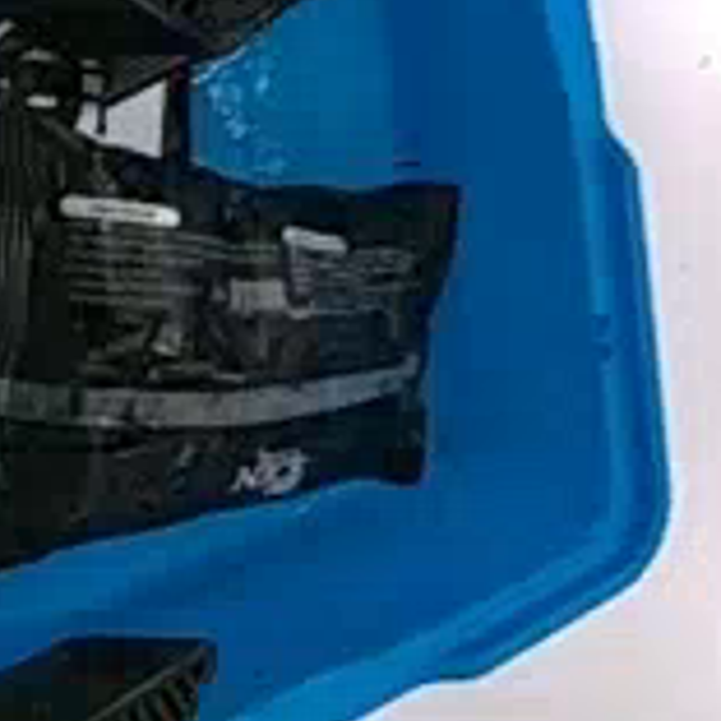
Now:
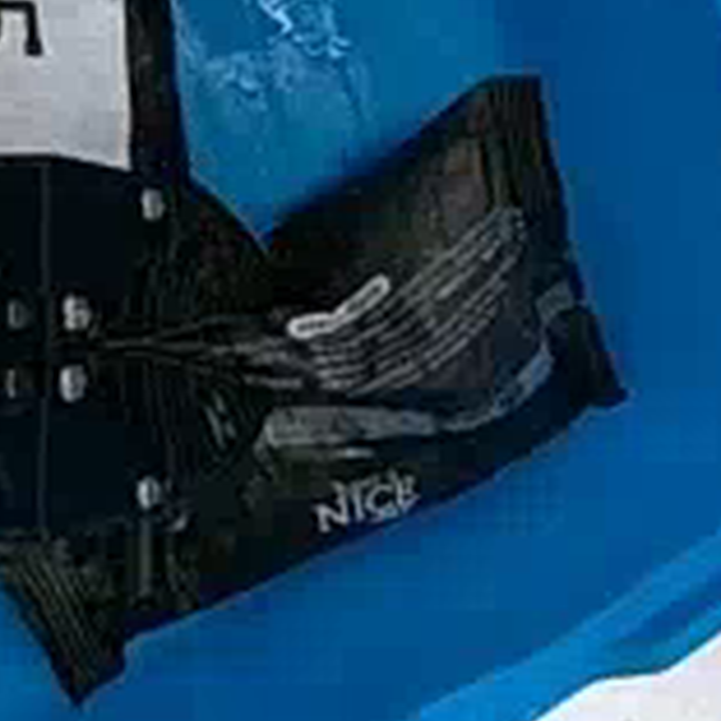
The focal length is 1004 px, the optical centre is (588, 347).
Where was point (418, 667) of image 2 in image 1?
[287, 655]
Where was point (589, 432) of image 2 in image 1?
[424, 497]
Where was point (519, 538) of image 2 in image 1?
[368, 569]
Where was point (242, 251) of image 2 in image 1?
moved
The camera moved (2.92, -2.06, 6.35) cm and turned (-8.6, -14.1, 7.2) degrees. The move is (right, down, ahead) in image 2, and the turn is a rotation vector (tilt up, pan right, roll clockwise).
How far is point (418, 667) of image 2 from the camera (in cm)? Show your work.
Match in image 1: (287, 655)
Lens distortion: small
Corrected for the turn = (287, 655) rotated by (8.6, 14.1, -7.2) degrees = (577, 505)
Shift in y = 505 - 667 = -162 px
Pixels from centre = 505 - 347 = 158 px
Depth = (focal length * move down - pixels from centre * move ahead) / shift = (1004 * (-2.06) - 158 * 6.35) / (-162) = (-2068.24 - 1003.3) / (-162) = -3071.54 / (-162) = 19.0 cm
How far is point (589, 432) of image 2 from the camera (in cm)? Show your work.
Match in image 1: (424, 497)
Lens distortion: small
Corrected for the turn = (424, 497) rotated by (8.6, 14.1, -7.2) degrees = (683, 348)
Shift in x = 683 - 589 = 94 px
Pixels from centre = 683 - 588 = 95 px
Depth = (focal length * move right - pixels from centre * move ahead) / shift = (1004 * 2.92 - 95 * 6.35) / 94 = (2931.68 - 603.25) / 94 = 2328.43 / 94 = 24.8 cm
